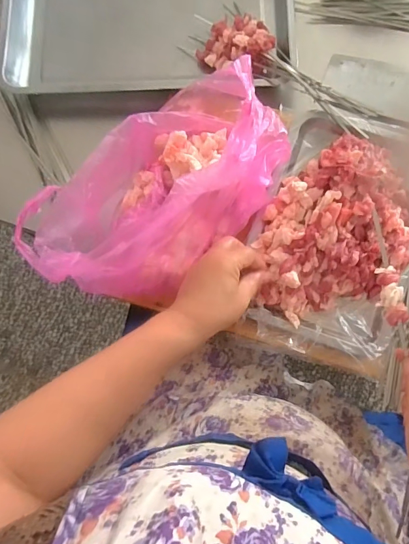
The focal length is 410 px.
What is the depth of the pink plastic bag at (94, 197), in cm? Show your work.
Opposite edges: (20, 254), (250, 59)
Actual size ≈ 35.7 cm
Size in pixels = √((250 - 20)² + (254 - 59)²) = 302 px
Depth = focal length × actual size / size in pixels = 410 × 35.7 / 302 = 48.5 cm
